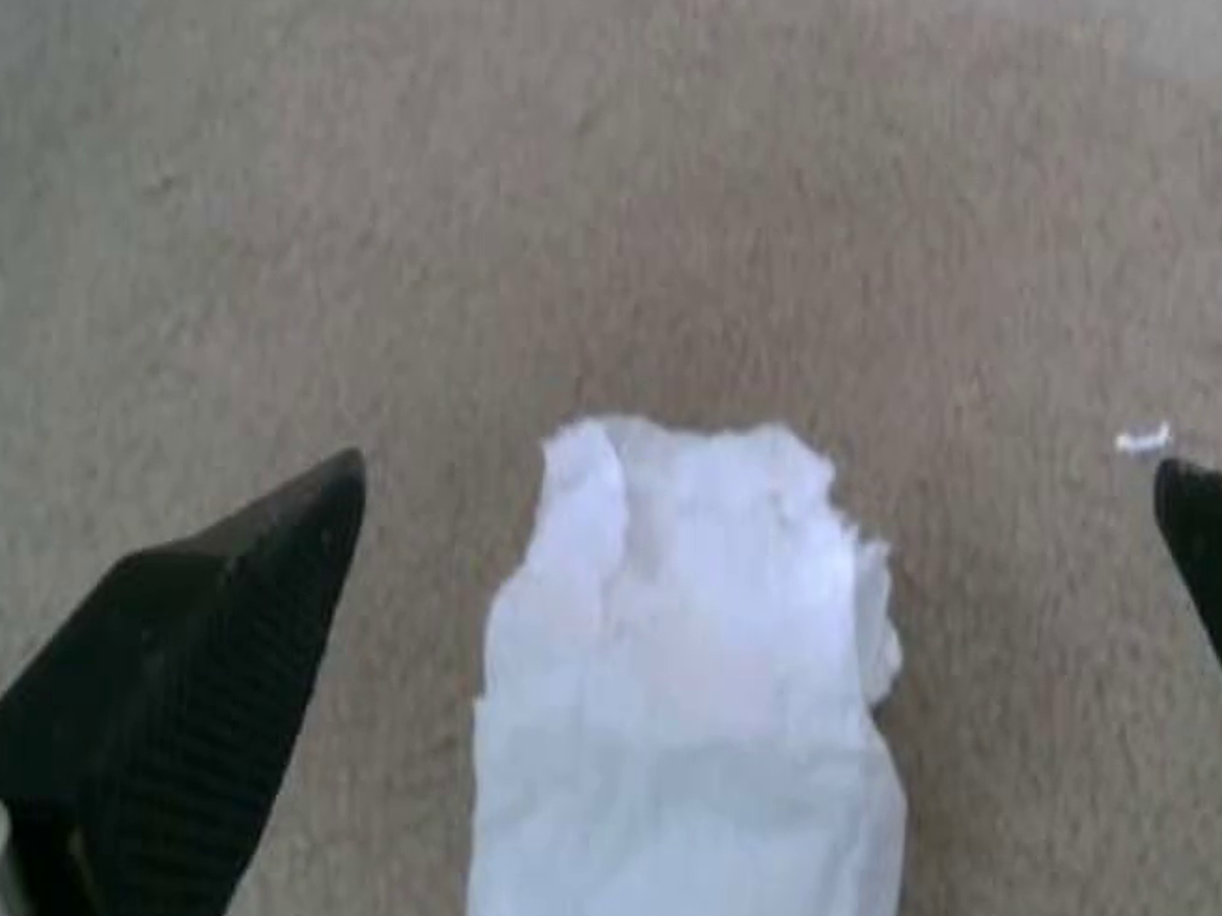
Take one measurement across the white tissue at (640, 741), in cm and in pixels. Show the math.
Physical span ≈ 7.6 cm
Opposite edges: (474, 734), (886, 752)
Span in the image = √((886 − 474)² + (752 − 734)²) = 412 px
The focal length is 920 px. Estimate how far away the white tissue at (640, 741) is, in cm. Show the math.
Depth = focal length × physical span / span in the image = 920 × 7.6 / 412 = 17.0 cm
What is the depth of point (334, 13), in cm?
27.4
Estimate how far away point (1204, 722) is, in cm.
18.7
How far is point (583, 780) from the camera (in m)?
0.166
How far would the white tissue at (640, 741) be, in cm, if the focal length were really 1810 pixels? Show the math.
Depth = focal length × physical span / span in the image = 1810 × 7.6 / 412 = 33.4 cm
